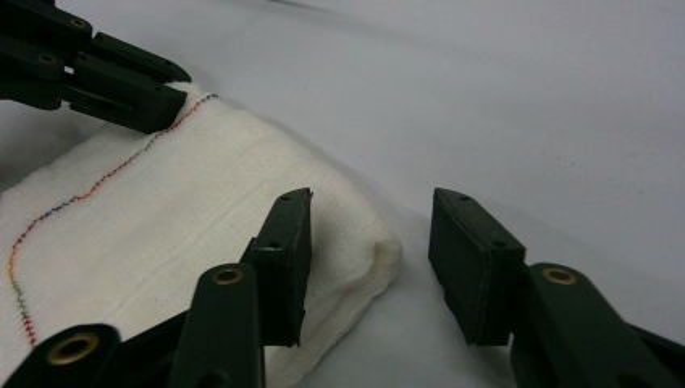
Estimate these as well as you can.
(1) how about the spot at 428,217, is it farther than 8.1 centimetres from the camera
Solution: Yes.
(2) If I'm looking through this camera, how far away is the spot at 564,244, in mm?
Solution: 104
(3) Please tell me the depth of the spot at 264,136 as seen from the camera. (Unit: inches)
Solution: 5.2
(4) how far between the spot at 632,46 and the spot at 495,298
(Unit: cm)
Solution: 13.2
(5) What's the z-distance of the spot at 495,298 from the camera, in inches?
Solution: 2.7
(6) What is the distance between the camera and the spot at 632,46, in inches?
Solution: 5.3
